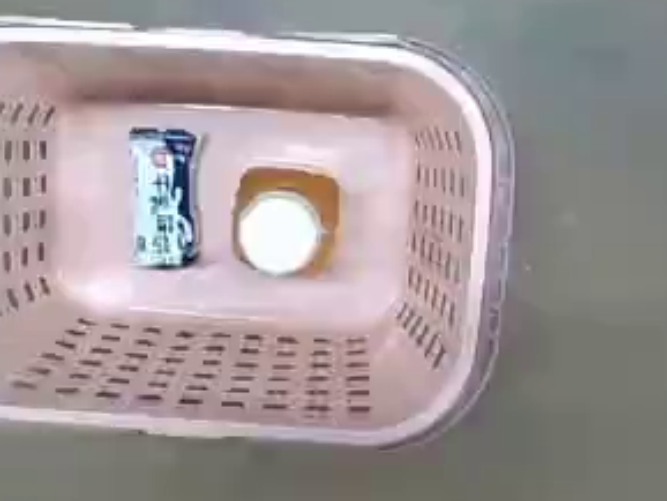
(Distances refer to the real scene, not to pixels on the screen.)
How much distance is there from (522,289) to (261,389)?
0.672 feet

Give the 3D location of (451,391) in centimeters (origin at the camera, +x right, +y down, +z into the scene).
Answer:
(5.6, 6.8, 43.1)

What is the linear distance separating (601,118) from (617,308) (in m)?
0.126

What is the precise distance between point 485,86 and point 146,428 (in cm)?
30.8

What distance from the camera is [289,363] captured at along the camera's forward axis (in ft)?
1.761

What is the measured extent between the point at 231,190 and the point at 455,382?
0.742ft

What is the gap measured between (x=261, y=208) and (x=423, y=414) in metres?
0.126

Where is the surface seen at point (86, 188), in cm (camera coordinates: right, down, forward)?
(-16.4, -4.1, 58.8)

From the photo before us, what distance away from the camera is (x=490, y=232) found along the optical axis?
42.1 cm

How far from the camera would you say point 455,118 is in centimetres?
43.2

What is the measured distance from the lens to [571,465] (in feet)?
2.021

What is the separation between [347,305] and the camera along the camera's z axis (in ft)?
1.955

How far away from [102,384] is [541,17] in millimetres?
355

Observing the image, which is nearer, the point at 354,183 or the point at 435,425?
the point at 435,425

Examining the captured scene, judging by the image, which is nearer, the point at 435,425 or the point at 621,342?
the point at 435,425

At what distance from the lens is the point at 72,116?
58.0cm

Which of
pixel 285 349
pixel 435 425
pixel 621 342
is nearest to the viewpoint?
pixel 435 425

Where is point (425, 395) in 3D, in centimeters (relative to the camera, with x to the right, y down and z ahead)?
(4.6, 7.3, 44.8)

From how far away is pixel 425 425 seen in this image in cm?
43.4

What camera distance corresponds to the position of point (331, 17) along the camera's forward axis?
579 mm

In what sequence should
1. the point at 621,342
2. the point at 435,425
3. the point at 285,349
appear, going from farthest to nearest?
1. the point at 621,342
2. the point at 285,349
3. the point at 435,425

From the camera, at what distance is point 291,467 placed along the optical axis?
2.024ft
